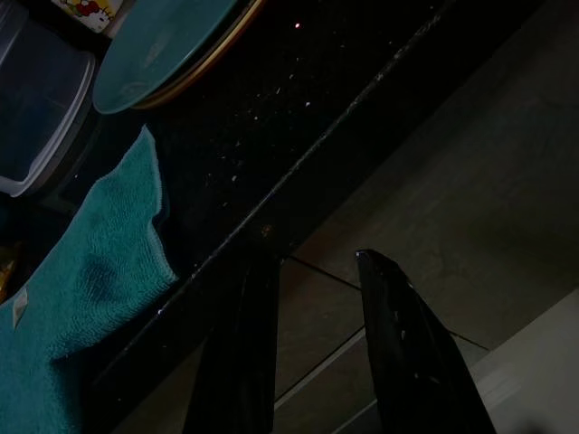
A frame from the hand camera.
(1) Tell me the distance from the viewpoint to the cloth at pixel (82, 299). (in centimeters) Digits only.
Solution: 19.5
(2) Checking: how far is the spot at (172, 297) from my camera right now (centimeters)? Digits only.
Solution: 17.9
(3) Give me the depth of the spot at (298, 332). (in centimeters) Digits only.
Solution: 30.9
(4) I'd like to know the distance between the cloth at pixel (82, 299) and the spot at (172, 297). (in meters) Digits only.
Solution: 0.055
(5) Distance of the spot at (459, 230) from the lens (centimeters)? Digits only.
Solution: 31.1
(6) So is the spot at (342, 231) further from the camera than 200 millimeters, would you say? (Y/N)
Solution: Y
